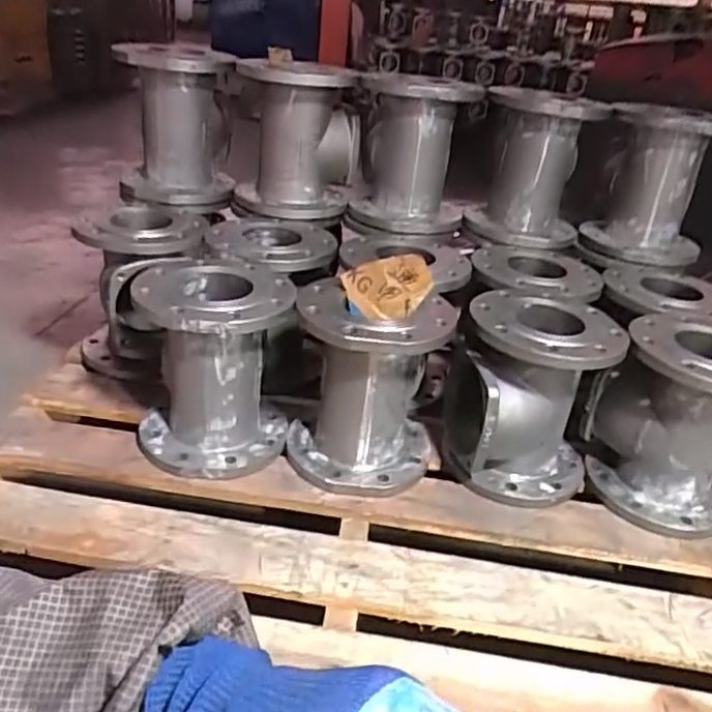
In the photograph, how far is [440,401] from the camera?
113.3 cm

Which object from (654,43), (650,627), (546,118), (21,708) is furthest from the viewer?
(654,43)

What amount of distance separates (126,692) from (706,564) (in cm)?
84.1

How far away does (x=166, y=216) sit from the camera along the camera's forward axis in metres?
1.124

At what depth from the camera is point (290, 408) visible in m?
1.093

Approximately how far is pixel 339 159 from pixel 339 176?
0.033 metres

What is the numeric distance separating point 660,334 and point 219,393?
605mm

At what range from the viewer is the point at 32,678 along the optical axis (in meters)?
0.271

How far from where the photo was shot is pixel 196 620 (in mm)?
274

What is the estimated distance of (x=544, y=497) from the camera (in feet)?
3.115

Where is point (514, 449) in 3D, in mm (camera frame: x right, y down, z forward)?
(225, 133, 947)

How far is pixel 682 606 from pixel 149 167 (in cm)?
109.3

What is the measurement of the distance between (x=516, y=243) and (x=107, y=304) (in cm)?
68.8

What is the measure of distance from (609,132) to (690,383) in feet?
1.742

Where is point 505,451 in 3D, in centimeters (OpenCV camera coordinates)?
(21.2, 13.6, 94.8)

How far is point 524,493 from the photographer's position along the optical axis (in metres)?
0.954

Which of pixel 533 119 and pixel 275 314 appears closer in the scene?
pixel 275 314

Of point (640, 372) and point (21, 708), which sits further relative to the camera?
point (640, 372)

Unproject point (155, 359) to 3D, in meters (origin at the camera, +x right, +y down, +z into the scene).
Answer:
(-0.335, 0.006, 1.119)

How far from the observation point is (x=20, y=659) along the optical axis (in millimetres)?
272

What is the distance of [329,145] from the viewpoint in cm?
123.2

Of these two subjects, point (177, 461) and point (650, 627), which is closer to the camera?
point (650, 627)

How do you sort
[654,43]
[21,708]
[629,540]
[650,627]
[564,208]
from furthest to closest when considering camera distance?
[654,43] → [564,208] → [629,540] → [650,627] → [21,708]
